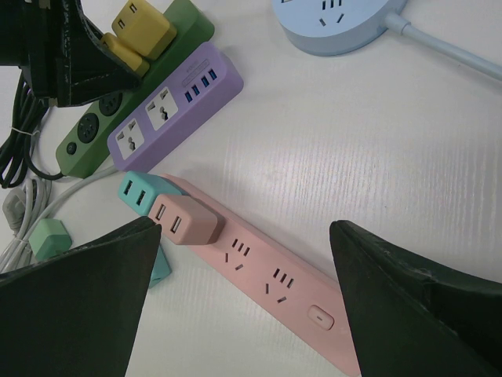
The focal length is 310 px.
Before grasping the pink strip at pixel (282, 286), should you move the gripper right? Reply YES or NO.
YES.
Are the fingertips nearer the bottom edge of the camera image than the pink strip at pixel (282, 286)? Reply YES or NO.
NO.
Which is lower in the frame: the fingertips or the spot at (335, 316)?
The spot at (335, 316).
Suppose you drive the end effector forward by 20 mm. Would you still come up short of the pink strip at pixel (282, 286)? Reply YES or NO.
NO.
